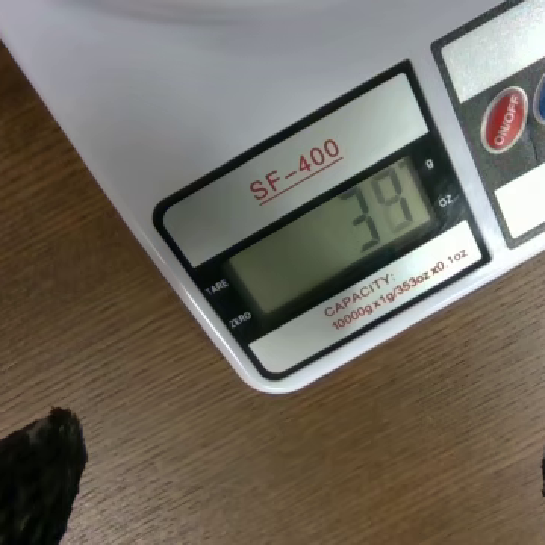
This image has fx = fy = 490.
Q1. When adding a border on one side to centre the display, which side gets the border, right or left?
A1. Right.

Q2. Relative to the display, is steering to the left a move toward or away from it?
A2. Away from.

